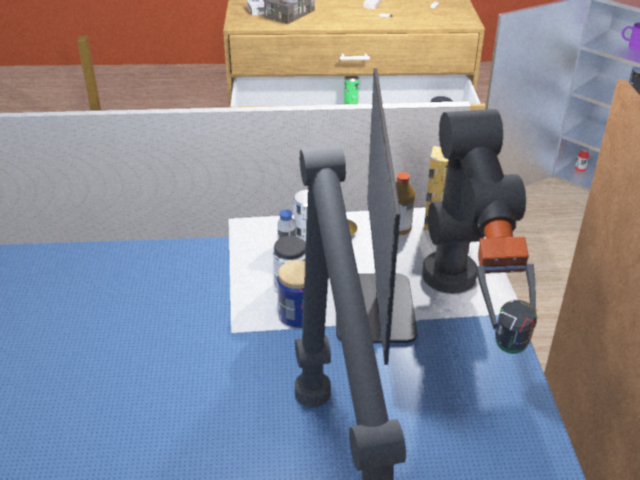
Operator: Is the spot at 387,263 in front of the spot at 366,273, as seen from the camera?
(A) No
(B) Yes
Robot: (B)
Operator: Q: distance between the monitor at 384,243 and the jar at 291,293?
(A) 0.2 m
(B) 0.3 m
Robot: (B)
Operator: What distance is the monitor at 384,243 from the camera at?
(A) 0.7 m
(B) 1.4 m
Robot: (B)
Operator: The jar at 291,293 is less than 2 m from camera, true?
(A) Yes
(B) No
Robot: (A)
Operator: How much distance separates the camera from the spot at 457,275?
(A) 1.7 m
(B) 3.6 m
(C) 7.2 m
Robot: (A)
